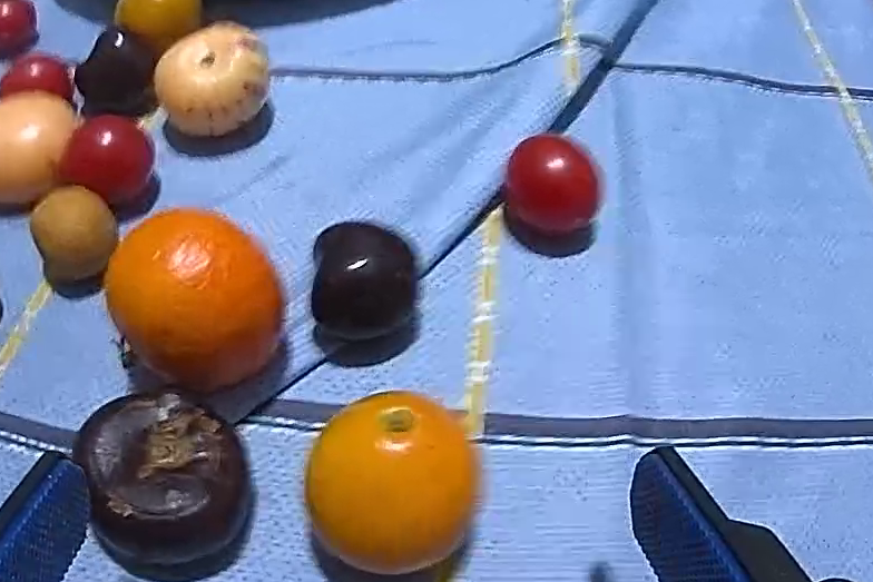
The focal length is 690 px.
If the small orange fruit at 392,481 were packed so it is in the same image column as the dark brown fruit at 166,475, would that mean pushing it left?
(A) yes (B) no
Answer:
A
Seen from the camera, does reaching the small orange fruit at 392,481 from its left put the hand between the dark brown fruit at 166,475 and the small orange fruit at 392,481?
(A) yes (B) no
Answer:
A
